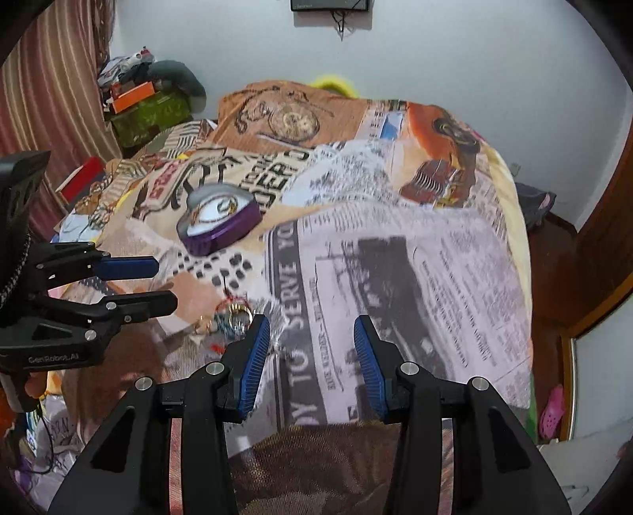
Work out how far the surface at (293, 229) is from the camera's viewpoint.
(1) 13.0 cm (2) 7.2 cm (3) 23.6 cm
3
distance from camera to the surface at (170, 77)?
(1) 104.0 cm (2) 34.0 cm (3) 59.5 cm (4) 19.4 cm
1
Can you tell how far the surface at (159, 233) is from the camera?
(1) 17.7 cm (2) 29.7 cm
2
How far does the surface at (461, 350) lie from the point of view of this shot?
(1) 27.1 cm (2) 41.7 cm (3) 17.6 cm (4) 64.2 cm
3
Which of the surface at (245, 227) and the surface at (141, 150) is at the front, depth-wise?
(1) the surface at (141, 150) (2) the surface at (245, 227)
2
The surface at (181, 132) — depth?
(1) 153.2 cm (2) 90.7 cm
2
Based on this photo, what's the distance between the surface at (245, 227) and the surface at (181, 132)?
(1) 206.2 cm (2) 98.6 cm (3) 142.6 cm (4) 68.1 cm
2
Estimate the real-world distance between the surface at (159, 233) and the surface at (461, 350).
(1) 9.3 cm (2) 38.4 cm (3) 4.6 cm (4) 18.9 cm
2
